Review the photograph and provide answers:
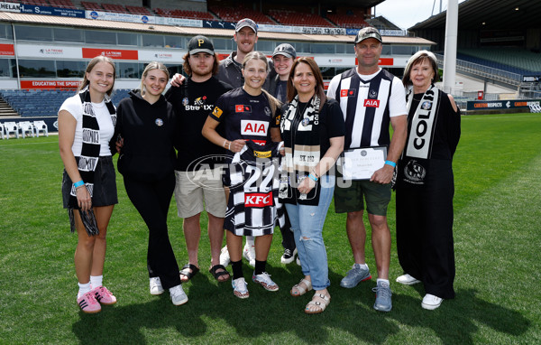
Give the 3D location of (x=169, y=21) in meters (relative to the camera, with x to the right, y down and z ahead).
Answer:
(-8.31, -12.38, 31.44)

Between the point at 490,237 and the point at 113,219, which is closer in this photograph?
the point at 490,237

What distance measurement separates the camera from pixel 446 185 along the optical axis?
3076 mm

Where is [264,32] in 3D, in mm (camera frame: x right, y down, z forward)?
(-532, -12725, 34812)

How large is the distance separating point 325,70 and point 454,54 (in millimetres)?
11168

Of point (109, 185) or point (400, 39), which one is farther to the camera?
point (400, 39)

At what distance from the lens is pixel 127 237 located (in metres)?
4.83

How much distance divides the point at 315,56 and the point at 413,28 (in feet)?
84.5

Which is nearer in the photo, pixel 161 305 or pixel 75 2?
pixel 161 305

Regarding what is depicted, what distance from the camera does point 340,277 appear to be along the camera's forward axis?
145 inches

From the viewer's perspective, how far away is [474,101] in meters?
27.7

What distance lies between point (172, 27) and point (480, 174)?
94.8ft

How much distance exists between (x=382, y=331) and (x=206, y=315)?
1.33 m

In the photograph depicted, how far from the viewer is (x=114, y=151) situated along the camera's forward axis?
317 cm

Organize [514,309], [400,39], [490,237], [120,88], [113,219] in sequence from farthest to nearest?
[400,39] > [120,88] > [113,219] > [490,237] > [514,309]

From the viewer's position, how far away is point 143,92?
3.21m

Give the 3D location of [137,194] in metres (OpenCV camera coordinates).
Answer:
(-1.10, 0.18, 3.18)

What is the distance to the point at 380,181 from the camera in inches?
122

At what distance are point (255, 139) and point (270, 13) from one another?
4222 centimetres

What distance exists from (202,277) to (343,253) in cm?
158

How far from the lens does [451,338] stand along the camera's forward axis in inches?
104

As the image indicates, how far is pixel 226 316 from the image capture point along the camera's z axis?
9.79 feet

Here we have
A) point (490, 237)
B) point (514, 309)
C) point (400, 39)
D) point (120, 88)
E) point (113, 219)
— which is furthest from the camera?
point (400, 39)
